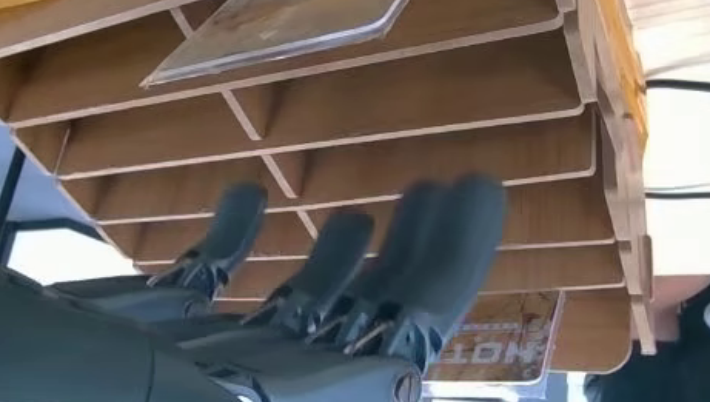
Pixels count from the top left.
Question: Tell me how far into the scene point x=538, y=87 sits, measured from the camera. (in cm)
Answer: 18.3 cm

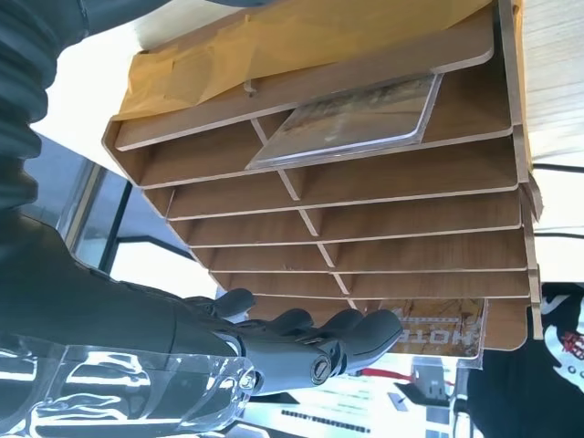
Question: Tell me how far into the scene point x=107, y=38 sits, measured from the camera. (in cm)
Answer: 27.1 cm

